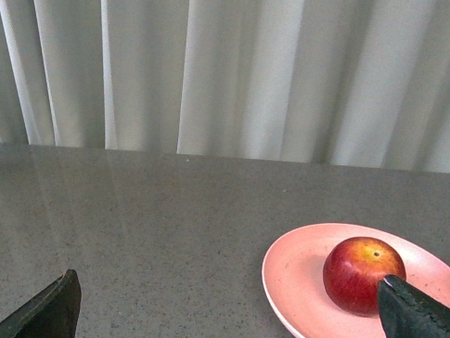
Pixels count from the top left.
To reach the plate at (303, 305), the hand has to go right.
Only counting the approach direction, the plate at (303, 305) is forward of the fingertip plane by 22.1cm.
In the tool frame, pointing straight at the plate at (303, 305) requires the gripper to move down.
